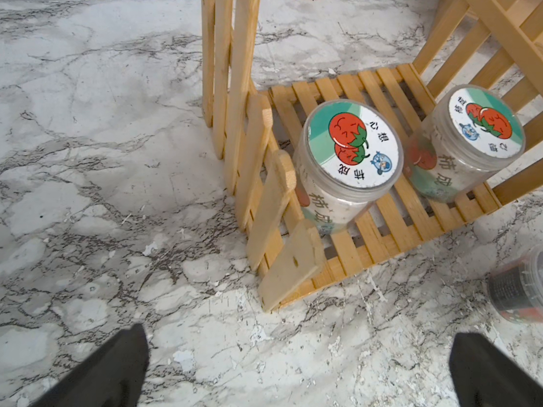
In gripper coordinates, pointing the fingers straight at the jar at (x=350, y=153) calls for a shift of 1.6 inches to the right and 0.8 inches down.
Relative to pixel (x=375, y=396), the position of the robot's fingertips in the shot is higher.
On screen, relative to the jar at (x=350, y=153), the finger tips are lower.
